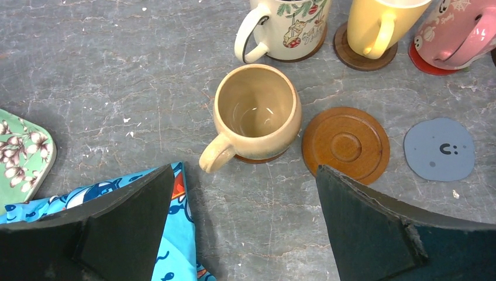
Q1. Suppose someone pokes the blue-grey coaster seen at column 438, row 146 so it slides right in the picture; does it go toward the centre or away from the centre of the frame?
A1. away from the centre

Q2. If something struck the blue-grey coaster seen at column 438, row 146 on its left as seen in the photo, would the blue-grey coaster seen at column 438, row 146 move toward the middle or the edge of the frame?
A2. the edge

